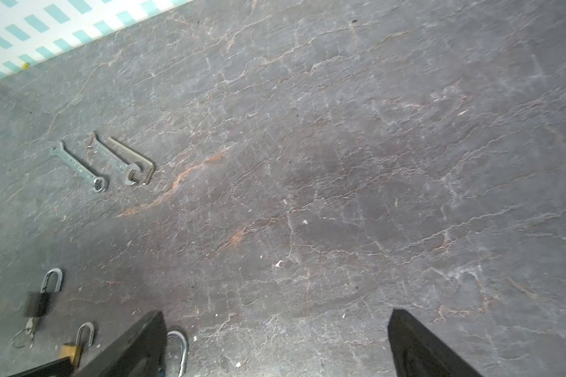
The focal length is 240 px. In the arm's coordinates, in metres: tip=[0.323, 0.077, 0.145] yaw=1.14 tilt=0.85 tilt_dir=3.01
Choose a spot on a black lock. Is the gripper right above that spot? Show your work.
Black lock: pixel (38, 301)
Where the gripper would land: (322, 301)
Offset right in the picture ≈ -0.374 m
Offset up in the picture ≈ -0.007 m
Picture right, in the arm's axes = (cos(yaw), sin(yaw)) = (cos(1.14), sin(1.14)) = (0.418, 0.909)
Picture up, in the arm's axes = (-sin(yaw), cos(yaw)) = (-0.909, 0.418)
Move = offset right * picture right + offset up * picture up = -0.374 * (0.418, 0.909) + (-0.007) * (-0.909, 0.418) = (-0.150, -0.343) m
Target = tip + move = (0.323, 0.077) + (-0.150, -0.343) = (0.173, -0.266) m
Distance to move = sqrt((-0.150)^2 + (-0.343)^2) = 0.374 m
Lined up (within 0.02 m)? 0.374 >= 0.02, so no
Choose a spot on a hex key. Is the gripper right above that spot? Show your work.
Hex key: pixel (130, 153)
Where the gripper would land: (322, 301)
Offset right in the picture ≈ -0.261 m
Offset up in the picture ≈ 0.180 m
Picture right, in the arm's axes = (cos(yaw), sin(yaw)) = (cos(1.14), sin(1.14)) = (0.418, 0.909)
Picture up, in the arm's axes = (-sin(yaw), cos(yaw)) = (-0.909, 0.418)
Move = offset right * picture right + offset up * picture up = -0.261 * (0.418, 0.909) + 0.180 * (-0.909, 0.418) = (-0.273, -0.162) m
Target = tip + move = (0.323, 0.077) + (-0.273, -0.162) = (0.050, -0.085) m
Distance to move = sqrt((-0.273)^2 + (-0.162)^2) = 0.317 m
Lined up (within 0.02 m)? 0.317 >= 0.02, so no
